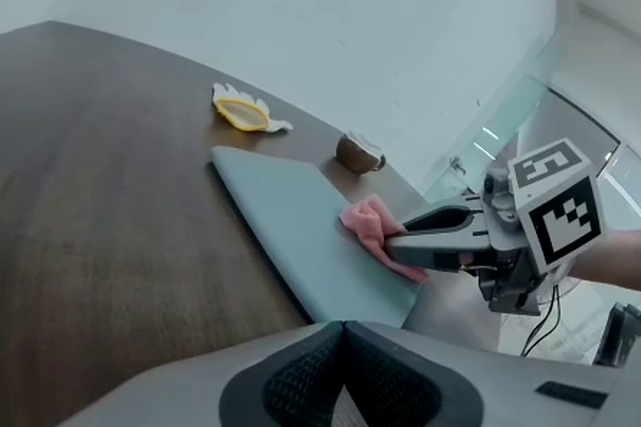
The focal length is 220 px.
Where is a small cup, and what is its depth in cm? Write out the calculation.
Location: (358, 154)
Edge pixels: (338, 141), (378, 169)
Apparent span = sqrt((378 - 338)**2 + (169 - 141)**2) = 49 px
Real span ~ 11.0 cm
Distance = focal length * real span / apparent span = 220 * 11.0 / 49 = 49.4 cm
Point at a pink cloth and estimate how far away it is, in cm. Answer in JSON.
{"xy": [367, 219], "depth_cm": 20.9}
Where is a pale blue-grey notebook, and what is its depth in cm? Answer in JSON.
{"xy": [291, 209], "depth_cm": 19.6}
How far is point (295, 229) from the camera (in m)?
0.179
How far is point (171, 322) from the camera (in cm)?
8.4
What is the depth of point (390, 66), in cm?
74.3
